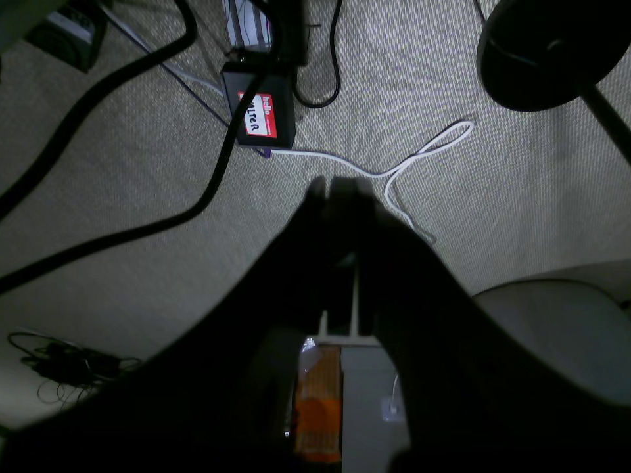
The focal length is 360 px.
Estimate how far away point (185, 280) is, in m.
1.085
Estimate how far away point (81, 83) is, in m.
0.606
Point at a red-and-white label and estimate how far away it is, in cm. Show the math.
Pixel: (259, 119)
Edge pixels: (256, 94), (261, 136)
Span in pixels = sqrt((261 - 256)**2 + (136 - 94)**2) = 42 px
Physical span ~ 6.6 cm
Depth = focal length * physical span / span in pixels = 360 * 6.6 / 42 = 56.6 cm
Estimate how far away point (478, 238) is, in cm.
92.5
